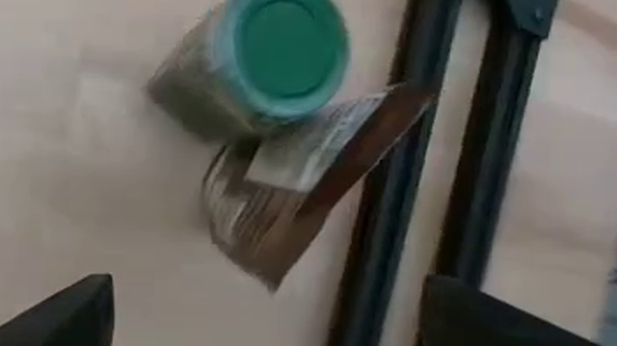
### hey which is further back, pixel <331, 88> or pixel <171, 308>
pixel <171, 308>

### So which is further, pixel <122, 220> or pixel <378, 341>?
pixel <378, 341>

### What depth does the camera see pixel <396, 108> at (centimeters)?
18.6 centimetres

